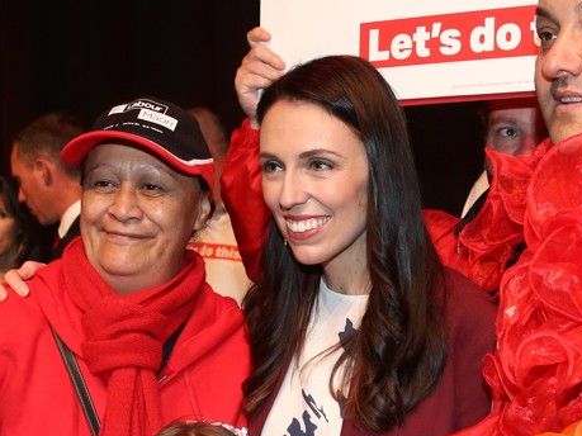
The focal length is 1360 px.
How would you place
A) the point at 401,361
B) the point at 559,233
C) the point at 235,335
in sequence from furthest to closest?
the point at 235,335 → the point at 401,361 → the point at 559,233

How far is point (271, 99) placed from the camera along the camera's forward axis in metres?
2.58

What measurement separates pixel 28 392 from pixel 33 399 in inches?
0.8

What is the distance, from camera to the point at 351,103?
2.48 m

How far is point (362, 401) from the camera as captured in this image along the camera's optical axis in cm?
235

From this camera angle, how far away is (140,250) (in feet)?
9.19

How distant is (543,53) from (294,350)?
830mm

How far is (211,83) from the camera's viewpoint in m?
6.00

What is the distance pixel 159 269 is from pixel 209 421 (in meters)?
0.36

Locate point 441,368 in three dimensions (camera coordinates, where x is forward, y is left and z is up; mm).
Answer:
(2377, -263, -261)

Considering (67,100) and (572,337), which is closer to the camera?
(572,337)

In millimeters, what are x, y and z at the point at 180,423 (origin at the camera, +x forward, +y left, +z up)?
(2464, 197, -368)

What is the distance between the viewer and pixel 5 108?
6451mm

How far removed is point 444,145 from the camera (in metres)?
5.82

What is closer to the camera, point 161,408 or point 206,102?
point 161,408

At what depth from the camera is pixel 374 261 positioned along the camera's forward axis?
8.08ft

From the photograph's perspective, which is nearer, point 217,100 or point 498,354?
point 498,354

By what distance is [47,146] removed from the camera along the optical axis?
18.2 ft

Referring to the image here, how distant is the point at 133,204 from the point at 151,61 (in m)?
3.45

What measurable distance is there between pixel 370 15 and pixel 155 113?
501 mm

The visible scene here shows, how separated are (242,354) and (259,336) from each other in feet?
0.68

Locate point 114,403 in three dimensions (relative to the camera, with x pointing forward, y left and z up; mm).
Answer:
(2675, 342, -360)

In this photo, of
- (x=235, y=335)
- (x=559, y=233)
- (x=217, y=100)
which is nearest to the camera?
(x=559, y=233)
